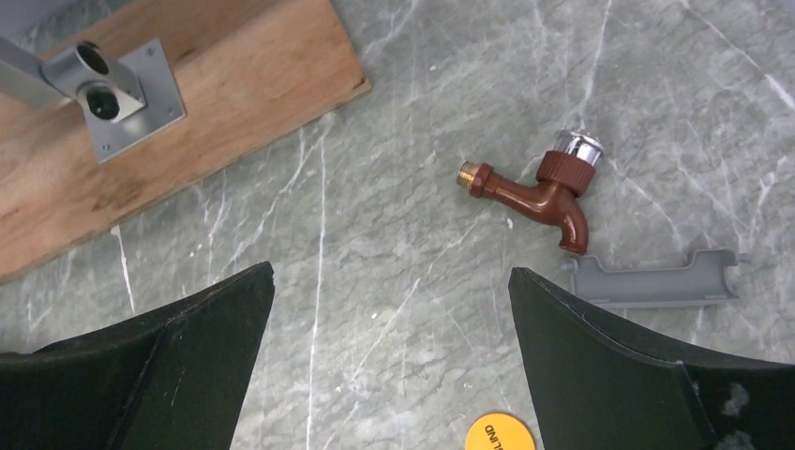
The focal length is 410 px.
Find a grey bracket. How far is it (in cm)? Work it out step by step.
Location: (691, 285)
Edges: (571, 284), (724, 276)
Size in pixels = √((724 − 571)² + (284 − 276)²) = 153 px
Physical size ≈ 10.2 cm
Distance from the camera = focal length × physical size / size in pixels = 410 × 10.2 / 153 = 27.3 cm
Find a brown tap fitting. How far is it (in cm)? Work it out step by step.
Location: (545, 202)
Edges: (458, 175), (582, 194)
Size in pixels = √((582 − 458)² + (194 − 175)²) = 125 px
Physical size ≈ 8.9 cm
Distance from the camera = focal length × physical size / size in pixels = 410 × 8.9 / 125 = 29.2 cm
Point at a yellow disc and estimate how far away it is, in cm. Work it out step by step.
Location: (498, 431)
Edges: (469, 431), (529, 431)
Size in pixels = 529 − 469 = 60 px
Physical size ≈ 4.2 cm
Distance from the camera = focal length × physical size / size in pixels = 410 × 4.2 / 60 = 28.7 cm
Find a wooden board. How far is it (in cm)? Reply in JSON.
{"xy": [266, 66], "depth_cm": 37.9}
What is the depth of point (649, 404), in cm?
6.3
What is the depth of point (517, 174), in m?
0.325
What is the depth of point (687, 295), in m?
0.281
